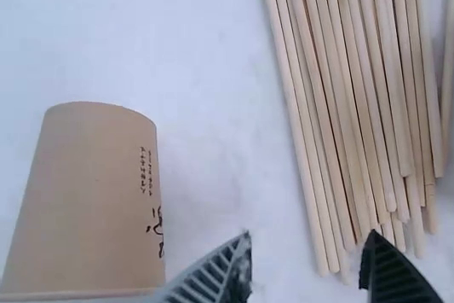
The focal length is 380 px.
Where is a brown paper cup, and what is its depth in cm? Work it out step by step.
Pixel: (88, 241)
Edges: (75, 102), (82, 297)
Apparent size = √((82 - 75)² + (297 - 102)²) = 195 px
Actual size ≈ 7.9 cm
Distance = focal length · actual size / apparent size = 380 · 7.9 / 195 = 15.4 cm
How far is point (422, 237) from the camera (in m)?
0.196
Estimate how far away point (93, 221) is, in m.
0.148
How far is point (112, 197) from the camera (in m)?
0.156
